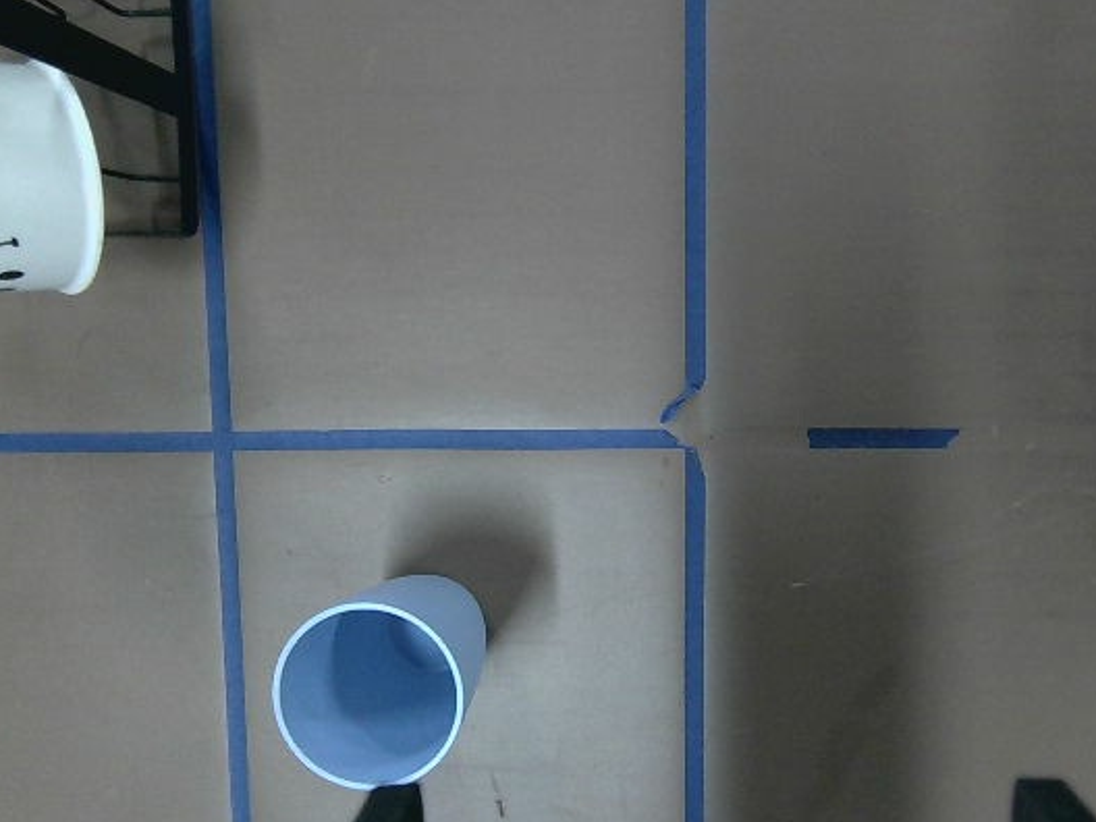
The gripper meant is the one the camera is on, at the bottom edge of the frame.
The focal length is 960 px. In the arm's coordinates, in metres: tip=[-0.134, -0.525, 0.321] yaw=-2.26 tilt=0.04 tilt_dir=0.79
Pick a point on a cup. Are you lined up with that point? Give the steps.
Cup: at (378, 671)
Spot straight below the gripper: (699, 494)
Error right in the image ≈ -0.158 m
Error up in the image ≈ -0.085 m
Image right, in the arm's axes = (cos(yaw), sin(yaw)) = (cos(-2.26), sin(-2.26)) = (-0.636, -0.772)
Image up, in the arm's axes = (-sin(yaw), cos(yaw)) = (0.772, -0.636)
Move = error right · image right + error up · image up = -0.158 · (-0.636, -0.772) + (-0.085) · (0.772, -0.636) = (0.035, 0.176) m
Goal = tip + move = (-0.134, -0.525) + (0.035, 0.176) = (-0.099, -0.349) m
Length of the move = √(0.035² + 0.176²) = 0.179 m
Lined up (within 0.02 m)? 0.179 ≥ 0.02, so no
